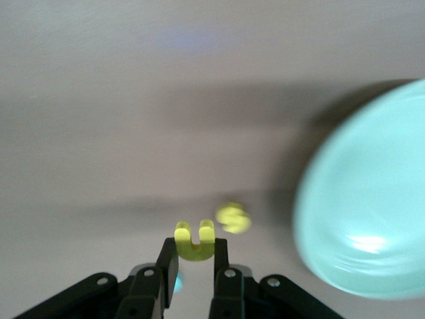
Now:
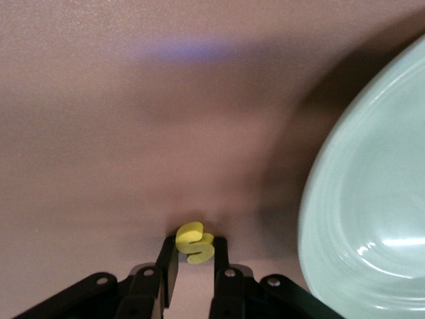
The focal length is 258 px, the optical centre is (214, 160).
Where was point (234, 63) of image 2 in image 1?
[271, 99]
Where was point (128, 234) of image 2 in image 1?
[179, 206]
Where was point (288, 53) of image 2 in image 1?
[304, 97]
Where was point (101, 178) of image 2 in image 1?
[170, 163]
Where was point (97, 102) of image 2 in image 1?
[181, 113]
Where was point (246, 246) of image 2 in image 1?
[259, 220]
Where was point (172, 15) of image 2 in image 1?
[240, 67]
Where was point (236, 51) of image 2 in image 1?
[274, 92]
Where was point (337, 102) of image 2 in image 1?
[329, 129]
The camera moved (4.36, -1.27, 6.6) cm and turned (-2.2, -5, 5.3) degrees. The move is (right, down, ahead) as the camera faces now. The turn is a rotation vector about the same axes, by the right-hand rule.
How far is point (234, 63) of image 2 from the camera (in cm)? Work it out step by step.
Same point in image 1: (271, 99)
Lens distortion: small
Without the rotation = (271, 99) rotated by (2.2, 5, -5.3) degrees = (289, 81)
Shift in x = 289 - 234 = 55 px
Pixels from centre = 289 - 214 = 75 px
Depth = (focal length · move right - pixels from centre · move ahead) / shift = (258 · 4.36 - 75 · 6.6) / 55 = (1124.88 - 495) / 55 = 629.88 / 55 = 11.5 cm
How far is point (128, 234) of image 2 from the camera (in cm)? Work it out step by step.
Same point in image 1: (179, 206)
Lens distortion: small
Without the rotation = (179, 206) rotated by (2.2, 5, -5.3) degrees = (206, 198)
Shift in x = 206 - 128 = 78 px
Pixels from centre = 206 - 214 = -8 px
Depth = (focal length · move right - pixels from centre · move ahead) / shift = (258 · 4.36 - (-8) · 6.6) / 78 = (1124.88 - (-52.8)) / 78 = 1177.68 / 78 = 15.1 cm
